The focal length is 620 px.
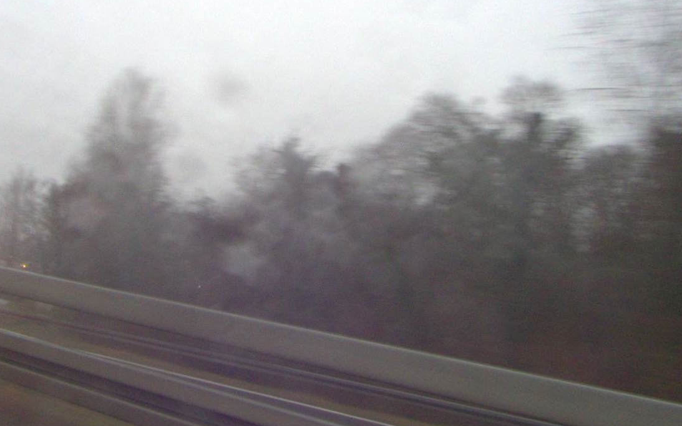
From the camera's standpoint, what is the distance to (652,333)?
75.7 ft

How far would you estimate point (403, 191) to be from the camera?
44.8 meters

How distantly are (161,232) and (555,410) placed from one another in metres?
42.9

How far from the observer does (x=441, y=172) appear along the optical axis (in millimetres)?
57448

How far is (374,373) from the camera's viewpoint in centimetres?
2131

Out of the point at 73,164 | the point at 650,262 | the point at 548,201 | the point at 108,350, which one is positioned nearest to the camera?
the point at 108,350

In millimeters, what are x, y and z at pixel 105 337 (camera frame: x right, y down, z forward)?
(-1506, 767, 3749)

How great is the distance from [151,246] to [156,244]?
9478 mm

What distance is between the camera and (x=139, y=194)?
49.4 meters

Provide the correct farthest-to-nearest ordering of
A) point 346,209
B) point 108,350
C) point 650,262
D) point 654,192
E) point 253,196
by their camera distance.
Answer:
point 346,209 > point 253,196 > point 650,262 > point 654,192 > point 108,350

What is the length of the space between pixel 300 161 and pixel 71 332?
7285cm

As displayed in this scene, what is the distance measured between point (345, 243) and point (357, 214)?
88.6 inches

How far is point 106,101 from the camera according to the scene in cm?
4831

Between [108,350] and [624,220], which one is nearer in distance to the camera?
[108,350]

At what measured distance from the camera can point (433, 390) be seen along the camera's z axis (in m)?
21.0

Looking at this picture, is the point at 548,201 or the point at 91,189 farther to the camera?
the point at 91,189

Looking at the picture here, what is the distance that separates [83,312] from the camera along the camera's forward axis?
397cm

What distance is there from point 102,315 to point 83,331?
0.45 metres

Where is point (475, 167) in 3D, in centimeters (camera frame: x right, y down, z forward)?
(1146, -378, 5630)

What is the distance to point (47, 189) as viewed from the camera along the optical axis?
90.0ft

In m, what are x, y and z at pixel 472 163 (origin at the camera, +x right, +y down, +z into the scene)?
(11.25, -4.17, 56.75)

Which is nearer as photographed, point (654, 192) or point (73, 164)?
point (654, 192)

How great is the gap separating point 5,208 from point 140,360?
11.2m
